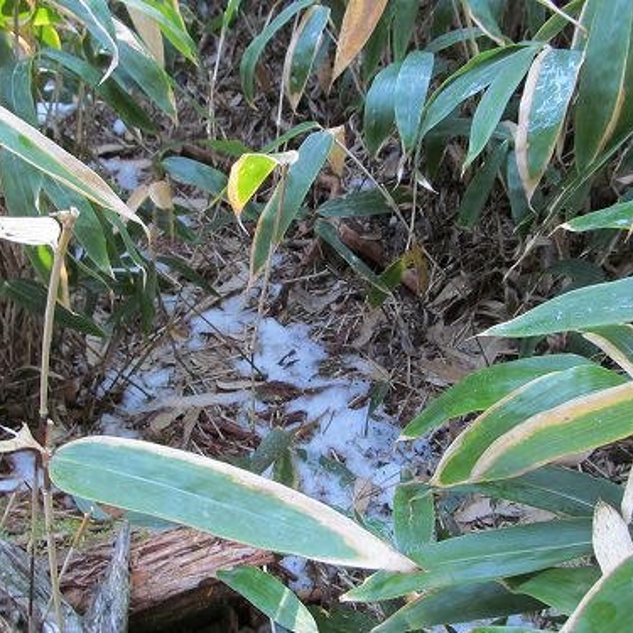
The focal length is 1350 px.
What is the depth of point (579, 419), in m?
0.97
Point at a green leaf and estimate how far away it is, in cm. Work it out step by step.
Position in the image: (216, 502)
Opposite edges: (54, 454), (412, 566)
Apparent size = √((412 − 54)² + (566 − 454)²) = 375 px
True size ≈ 24.4 cm
Depth = focal length × true size / apparent size = 1350 × 24.4 / 375 = 87.8 cm
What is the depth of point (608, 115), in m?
1.32
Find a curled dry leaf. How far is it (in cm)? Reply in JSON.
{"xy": [2, 228], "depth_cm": 90.3}
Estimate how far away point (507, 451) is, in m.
0.99
